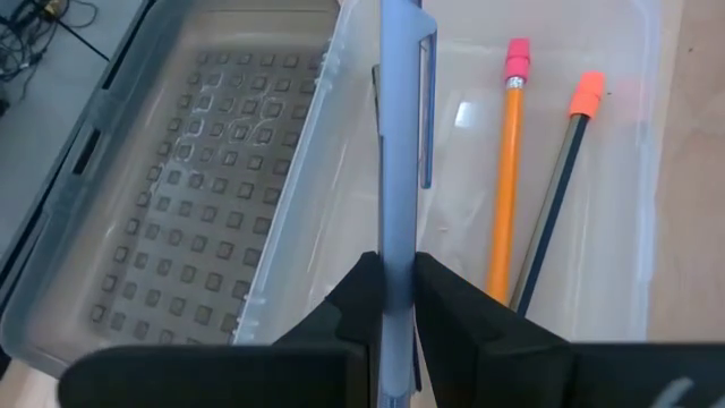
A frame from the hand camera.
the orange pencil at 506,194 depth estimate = 6.2 in
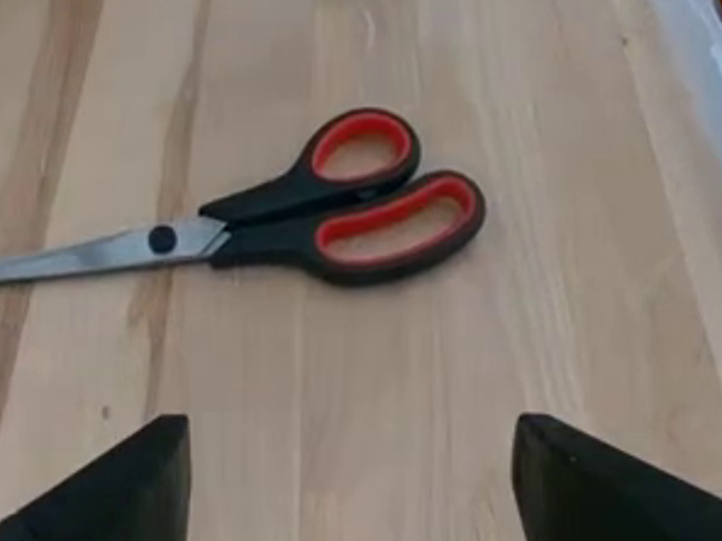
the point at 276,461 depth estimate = 9.4 in
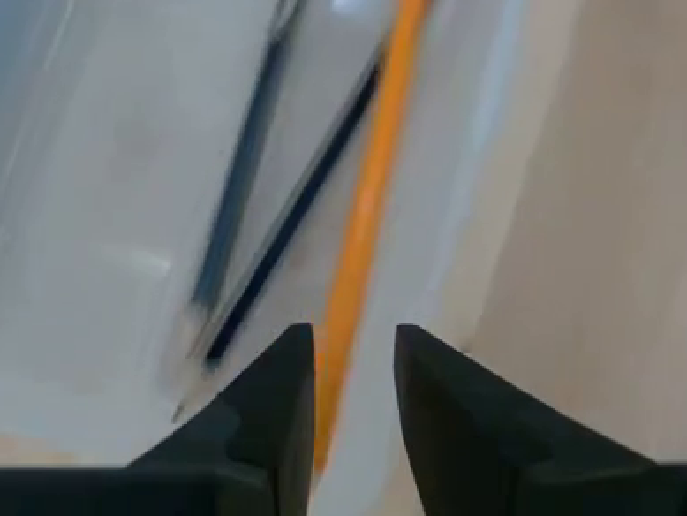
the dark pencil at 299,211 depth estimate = 6.4 in
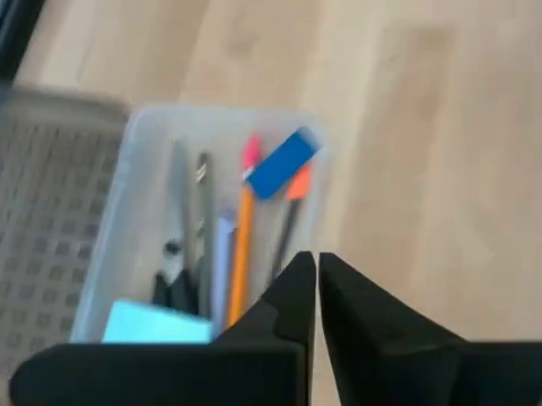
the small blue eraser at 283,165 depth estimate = 9.2 in
